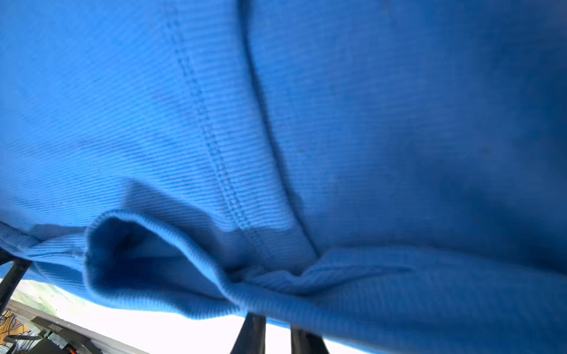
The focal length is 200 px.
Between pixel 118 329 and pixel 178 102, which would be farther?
pixel 118 329

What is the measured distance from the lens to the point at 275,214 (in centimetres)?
7.2

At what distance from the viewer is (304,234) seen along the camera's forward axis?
0.251 feet

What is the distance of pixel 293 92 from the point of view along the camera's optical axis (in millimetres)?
51

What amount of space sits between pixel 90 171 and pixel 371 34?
0.372ft

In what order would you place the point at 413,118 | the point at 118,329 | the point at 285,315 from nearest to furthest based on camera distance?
1. the point at 413,118
2. the point at 285,315
3. the point at 118,329

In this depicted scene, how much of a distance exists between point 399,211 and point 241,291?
0.217 feet

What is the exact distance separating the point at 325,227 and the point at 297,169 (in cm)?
2.4

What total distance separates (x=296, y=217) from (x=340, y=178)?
2.2 centimetres

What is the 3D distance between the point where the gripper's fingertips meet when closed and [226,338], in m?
0.097

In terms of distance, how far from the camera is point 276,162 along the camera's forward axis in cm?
6.3

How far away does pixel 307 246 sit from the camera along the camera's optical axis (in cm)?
7.8

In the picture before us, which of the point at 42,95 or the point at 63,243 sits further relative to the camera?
the point at 63,243

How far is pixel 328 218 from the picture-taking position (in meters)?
0.070

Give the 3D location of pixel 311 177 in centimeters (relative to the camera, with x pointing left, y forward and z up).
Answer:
(-1.0, 6.3, 0.3)

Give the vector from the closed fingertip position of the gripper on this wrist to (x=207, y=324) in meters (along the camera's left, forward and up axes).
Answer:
(0.055, 0.062, -0.051)

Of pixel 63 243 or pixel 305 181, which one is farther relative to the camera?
pixel 63 243

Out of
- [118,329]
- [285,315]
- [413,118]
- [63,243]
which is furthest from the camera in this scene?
[118,329]

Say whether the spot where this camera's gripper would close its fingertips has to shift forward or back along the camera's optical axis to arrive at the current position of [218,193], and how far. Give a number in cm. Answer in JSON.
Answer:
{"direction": "back", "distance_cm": 2.4}

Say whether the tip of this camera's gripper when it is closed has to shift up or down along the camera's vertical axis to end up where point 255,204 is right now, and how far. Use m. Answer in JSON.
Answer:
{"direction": "up", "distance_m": 0.044}

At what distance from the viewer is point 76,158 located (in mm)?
85

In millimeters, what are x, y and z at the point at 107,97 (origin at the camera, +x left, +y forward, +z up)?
(56, 65, 27)

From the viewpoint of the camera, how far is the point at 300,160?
0.200 feet

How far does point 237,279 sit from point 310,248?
0.036 m

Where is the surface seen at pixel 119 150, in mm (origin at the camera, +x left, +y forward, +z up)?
(59, 74, 13)

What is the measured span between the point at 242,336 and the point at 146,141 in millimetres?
68

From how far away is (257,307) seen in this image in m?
0.076
